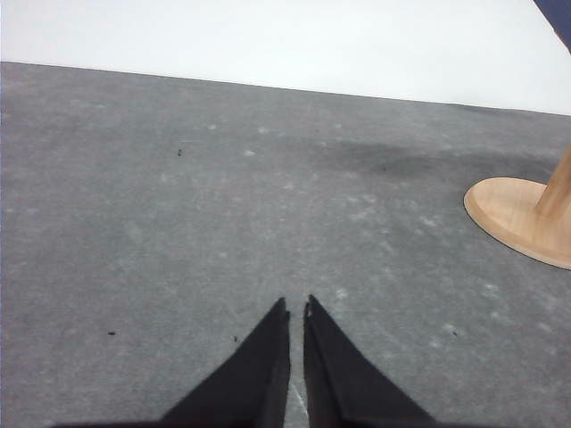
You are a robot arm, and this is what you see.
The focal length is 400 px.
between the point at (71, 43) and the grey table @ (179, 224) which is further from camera the point at (71, 43)
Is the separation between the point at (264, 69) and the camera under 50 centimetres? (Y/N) N
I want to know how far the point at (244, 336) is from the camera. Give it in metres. 0.255 metres
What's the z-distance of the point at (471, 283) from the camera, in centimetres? 32.8 centimetres
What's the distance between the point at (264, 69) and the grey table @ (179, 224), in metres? 0.434 metres
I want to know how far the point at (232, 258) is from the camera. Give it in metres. 0.317 metres
